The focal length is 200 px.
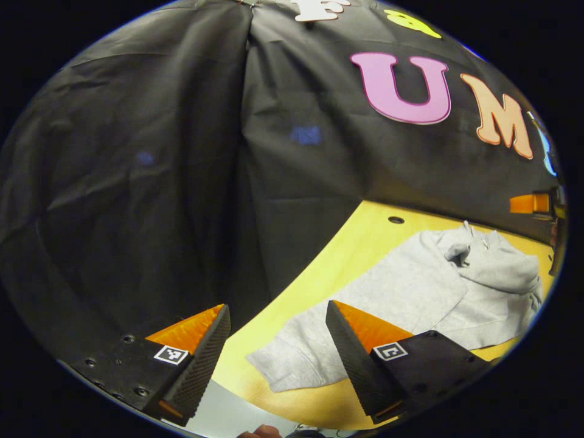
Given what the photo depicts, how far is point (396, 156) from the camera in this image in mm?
555

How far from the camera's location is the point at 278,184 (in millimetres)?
702

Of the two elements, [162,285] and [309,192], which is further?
[309,192]

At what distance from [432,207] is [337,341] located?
68.4 cm

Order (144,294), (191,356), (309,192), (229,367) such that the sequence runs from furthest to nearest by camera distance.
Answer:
1. (309,192)
2. (144,294)
3. (229,367)
4. (191,356)

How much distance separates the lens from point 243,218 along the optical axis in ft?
2.313

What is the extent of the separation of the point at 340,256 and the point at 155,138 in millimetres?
491

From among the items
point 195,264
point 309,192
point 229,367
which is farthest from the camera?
point 309,192

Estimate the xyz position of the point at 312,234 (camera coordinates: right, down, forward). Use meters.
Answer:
(0.084, 0.069, 0.764)

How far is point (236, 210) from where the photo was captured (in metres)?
0.658

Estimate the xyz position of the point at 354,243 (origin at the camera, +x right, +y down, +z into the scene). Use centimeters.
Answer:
(15.3, 6.5, 45.1)

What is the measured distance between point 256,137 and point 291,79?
293 mm

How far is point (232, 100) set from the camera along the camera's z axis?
51.0 centimetres

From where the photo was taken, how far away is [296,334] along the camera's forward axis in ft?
0.684

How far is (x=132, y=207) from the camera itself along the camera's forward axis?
0.939 feet

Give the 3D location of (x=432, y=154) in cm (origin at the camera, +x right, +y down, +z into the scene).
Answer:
(46.8, -23.8, 48.4)

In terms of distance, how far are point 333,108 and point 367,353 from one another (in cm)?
70.4

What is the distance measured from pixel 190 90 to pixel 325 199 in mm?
593

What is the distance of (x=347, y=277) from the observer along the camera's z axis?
33.8cm

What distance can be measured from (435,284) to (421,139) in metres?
0.498

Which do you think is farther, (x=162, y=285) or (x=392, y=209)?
(x=392, y=209)

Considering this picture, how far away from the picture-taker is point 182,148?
37.3 centimetres

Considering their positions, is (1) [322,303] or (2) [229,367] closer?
(2) [229,367]
